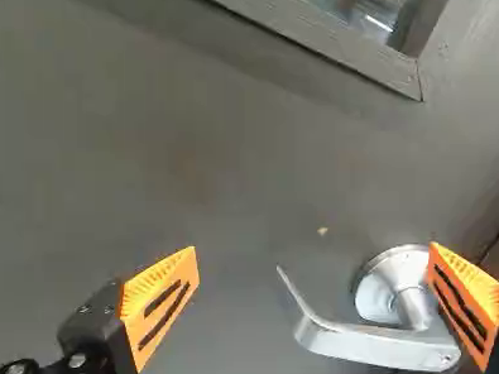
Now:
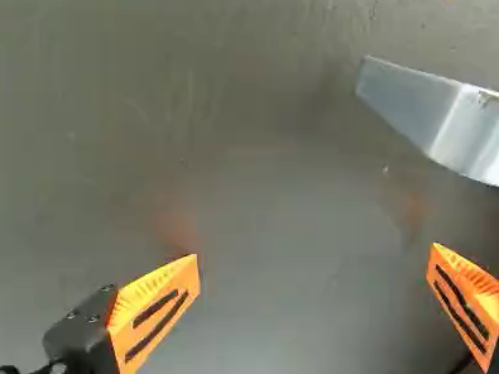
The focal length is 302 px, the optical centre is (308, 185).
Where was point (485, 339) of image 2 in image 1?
on the gripper
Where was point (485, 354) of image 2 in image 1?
on the gripper
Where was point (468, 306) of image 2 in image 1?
on the gripper
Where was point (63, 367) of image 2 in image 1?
on the gripper
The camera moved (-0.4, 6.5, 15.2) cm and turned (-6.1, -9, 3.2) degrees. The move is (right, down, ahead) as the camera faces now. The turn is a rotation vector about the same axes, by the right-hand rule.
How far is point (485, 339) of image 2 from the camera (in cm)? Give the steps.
Same point in image 1: it moves with the camera, so can't triangulate
Depth by eye ≈ 12.3 cm
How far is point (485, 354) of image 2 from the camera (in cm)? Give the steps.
Same point in image 1: it moves with the camera, so can't triangulate
Depth by eye ≈ 12.3 cm
